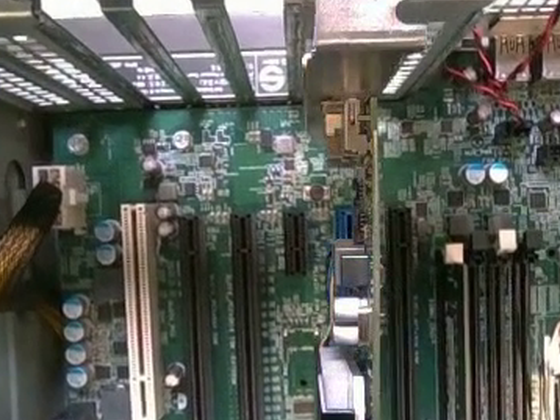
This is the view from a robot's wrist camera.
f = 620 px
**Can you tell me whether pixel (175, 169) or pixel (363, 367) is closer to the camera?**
Pixel (363, 367)

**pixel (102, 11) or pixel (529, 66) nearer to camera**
Pixel (102, 11)

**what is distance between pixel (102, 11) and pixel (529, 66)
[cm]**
16.1 cm

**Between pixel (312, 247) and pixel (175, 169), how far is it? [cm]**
6.2 cm

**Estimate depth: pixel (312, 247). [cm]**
24.5 cm

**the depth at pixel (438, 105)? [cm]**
24.4 cm

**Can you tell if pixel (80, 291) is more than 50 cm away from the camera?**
No

